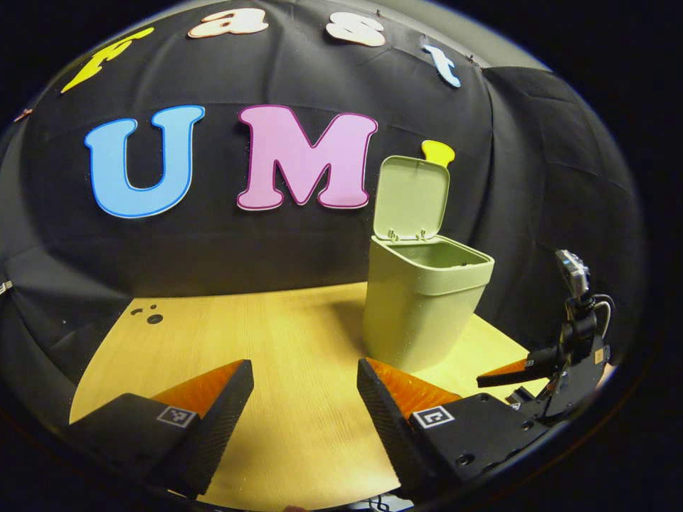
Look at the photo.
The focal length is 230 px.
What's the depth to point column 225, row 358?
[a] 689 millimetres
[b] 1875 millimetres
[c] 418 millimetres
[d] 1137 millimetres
[c] 418 millimetres
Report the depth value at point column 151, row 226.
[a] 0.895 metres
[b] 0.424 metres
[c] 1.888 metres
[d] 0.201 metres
[b] 0.424 metres
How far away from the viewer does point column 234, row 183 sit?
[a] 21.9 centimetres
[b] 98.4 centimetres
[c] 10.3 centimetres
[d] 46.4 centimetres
[d] 46.4 centimetres
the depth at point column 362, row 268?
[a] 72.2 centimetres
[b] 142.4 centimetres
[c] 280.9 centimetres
[a] 72.2 centimetres
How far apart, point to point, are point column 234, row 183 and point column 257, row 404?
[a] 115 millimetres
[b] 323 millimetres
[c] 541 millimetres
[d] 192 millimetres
[c] 541 millimetres
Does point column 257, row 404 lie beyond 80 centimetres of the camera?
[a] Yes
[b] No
[b] No
